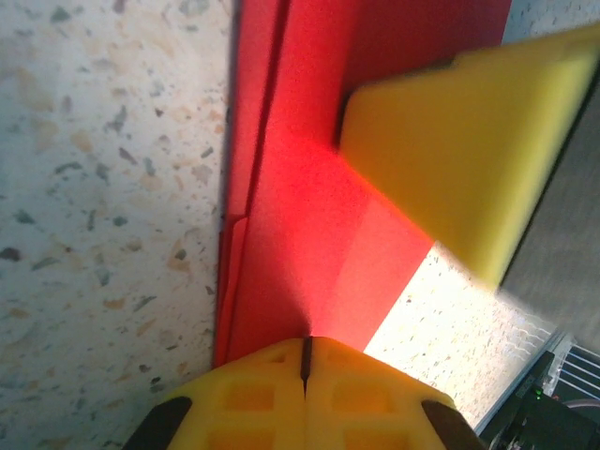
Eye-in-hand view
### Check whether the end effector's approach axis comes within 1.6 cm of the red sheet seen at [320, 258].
No.

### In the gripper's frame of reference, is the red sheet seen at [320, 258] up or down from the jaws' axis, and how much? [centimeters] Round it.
Up: 3 cm.

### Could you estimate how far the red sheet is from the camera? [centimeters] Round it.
About 9 cm.

